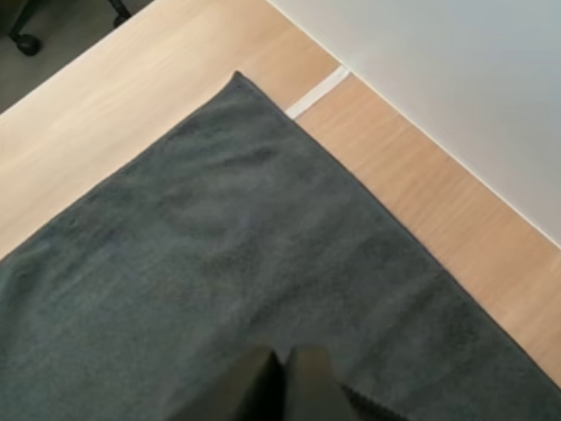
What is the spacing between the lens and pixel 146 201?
0.44 metres

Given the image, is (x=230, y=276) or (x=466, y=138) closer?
(x=466, y=138)

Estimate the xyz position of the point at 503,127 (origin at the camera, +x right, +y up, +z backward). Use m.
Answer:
(0.101, 0.037, -0.263)

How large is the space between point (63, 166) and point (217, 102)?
136 mm

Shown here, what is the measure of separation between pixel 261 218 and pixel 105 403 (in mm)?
142

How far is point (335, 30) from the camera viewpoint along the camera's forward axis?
395 millimetres

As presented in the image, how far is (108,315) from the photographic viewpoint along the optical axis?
0.40 m

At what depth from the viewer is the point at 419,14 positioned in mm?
258

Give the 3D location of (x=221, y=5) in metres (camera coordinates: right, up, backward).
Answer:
(-0.049, 0.174, -0.523)

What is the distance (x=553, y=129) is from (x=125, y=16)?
1.71 meters

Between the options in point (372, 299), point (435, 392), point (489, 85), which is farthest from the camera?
point (372, 299)

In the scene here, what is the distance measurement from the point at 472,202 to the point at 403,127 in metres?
0.07

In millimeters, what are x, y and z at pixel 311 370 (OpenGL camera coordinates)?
(5, -27, -103)

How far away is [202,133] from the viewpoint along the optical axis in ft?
1.48

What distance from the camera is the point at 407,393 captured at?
0.30 meters

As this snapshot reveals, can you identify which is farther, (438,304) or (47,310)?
(47,310)

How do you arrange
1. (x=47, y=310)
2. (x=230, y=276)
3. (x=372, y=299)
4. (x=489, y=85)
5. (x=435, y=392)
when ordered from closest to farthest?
(x=489, y=85)
(x=435, y=392)
(x=372, y=299)
(x=230, y=276)
(x=47, y=310)

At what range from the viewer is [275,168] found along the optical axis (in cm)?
40.5

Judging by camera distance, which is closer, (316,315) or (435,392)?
(435,392)

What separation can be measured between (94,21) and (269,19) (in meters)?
1.57

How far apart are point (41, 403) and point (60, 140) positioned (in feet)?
0.71

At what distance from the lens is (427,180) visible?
1.176 feet

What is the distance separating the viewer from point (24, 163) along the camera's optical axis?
518mm
